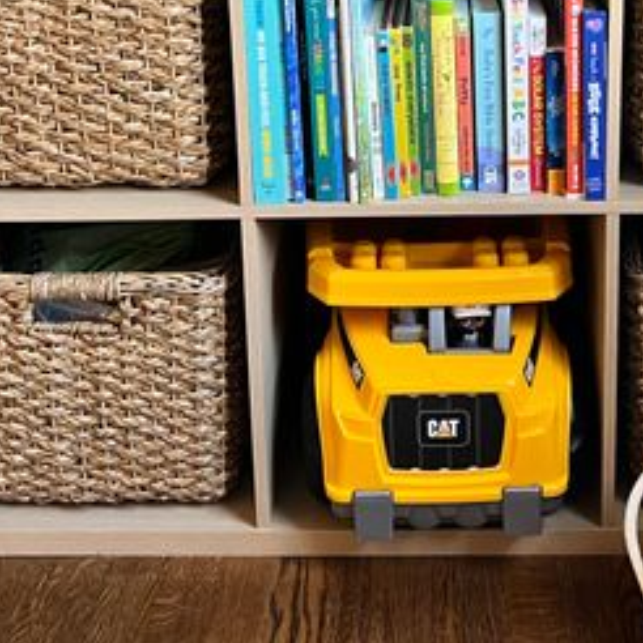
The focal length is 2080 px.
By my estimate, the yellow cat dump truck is 6 ft from the camera.
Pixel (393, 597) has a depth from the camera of 6 ft.
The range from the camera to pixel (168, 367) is 7 ft.
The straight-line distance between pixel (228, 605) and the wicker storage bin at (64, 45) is 2 ft.
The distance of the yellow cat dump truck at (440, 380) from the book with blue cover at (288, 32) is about 1 ft.
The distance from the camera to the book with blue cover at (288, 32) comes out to 6 ft.
